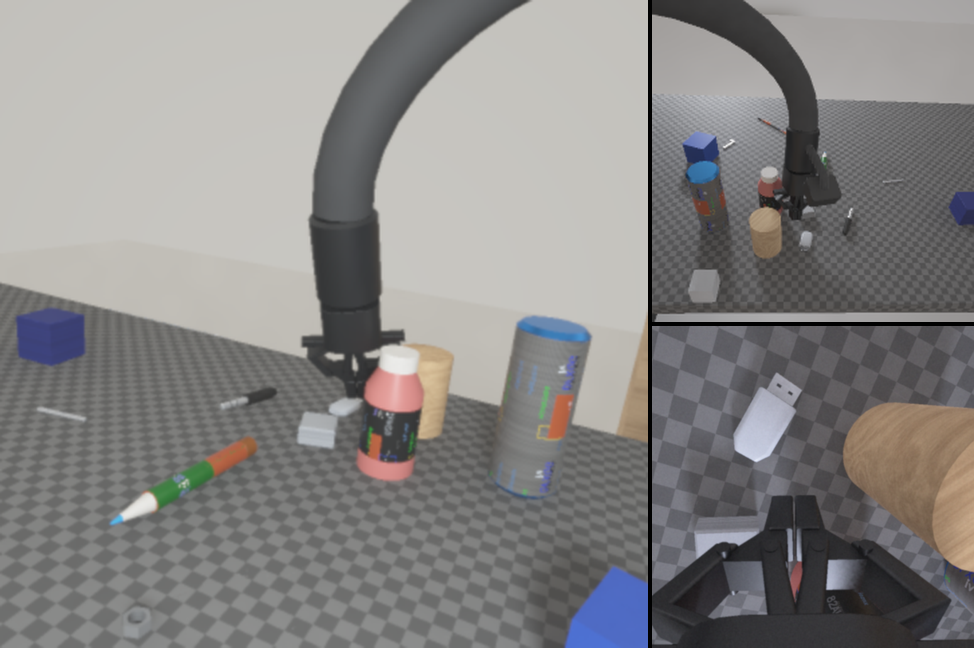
Tell me if the tool tip is pointed at the plug at column 766, row 419 with no more than 0.6 in of miss. no
After a 3 in push forward along its pointing axis, is the end effector still shy of the plug at column 766, row 419? no
